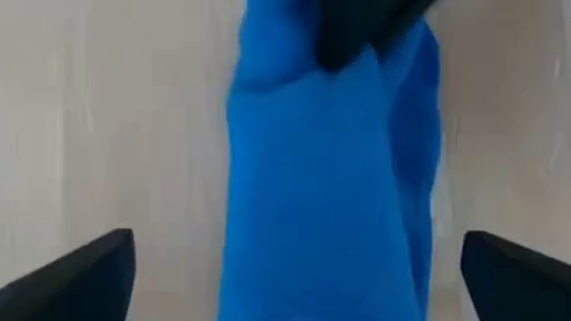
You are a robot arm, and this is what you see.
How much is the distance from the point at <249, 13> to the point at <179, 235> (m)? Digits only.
0.086

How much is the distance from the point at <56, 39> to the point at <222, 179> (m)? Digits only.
0.086

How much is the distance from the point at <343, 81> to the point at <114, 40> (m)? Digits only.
0.090

